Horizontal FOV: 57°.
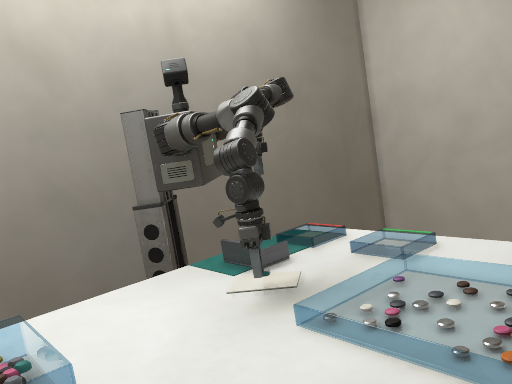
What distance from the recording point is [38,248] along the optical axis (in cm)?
189.2

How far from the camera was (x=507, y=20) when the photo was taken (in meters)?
2.401

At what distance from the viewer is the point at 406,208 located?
3.098 m

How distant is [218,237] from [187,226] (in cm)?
19.1

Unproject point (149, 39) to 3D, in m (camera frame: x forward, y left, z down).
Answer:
(2.185, 0.491, -0.703)

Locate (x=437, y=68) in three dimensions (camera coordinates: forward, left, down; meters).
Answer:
(2.741, -1.050, -0.715)

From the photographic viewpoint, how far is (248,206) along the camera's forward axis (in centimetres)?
112.4

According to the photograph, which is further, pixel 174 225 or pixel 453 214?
pixel 453 214

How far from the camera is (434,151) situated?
286.1cm

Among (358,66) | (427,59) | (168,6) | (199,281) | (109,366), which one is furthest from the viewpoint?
(358,66)

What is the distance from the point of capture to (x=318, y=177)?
2.858 m

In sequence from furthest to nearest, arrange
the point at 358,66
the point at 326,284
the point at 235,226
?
the point at 358,66
the point at 235,226
the point at 326,284

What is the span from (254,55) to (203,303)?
1741 mm

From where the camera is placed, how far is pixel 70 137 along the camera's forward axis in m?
1.968

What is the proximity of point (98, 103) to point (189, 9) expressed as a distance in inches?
26.73

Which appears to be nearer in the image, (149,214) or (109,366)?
(109,366)

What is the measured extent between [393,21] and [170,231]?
6.506 ft

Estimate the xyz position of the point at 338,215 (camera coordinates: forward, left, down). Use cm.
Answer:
(296.6, -51.7, 14.7)

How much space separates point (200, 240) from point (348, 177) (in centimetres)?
114.6

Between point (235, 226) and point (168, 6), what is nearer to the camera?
point (168, 6)

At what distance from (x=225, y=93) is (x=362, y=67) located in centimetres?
112.7

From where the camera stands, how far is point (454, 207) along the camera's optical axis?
283.2cm

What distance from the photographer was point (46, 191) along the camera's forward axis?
6.267ft
